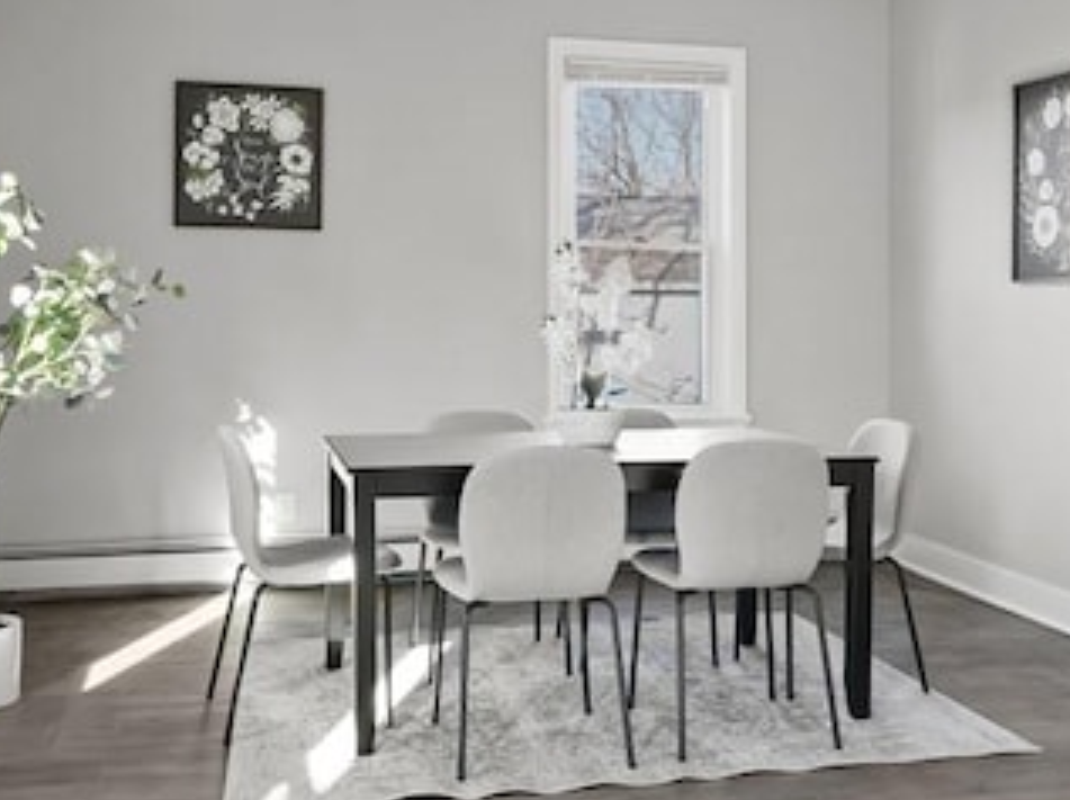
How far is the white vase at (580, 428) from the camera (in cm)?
406.2
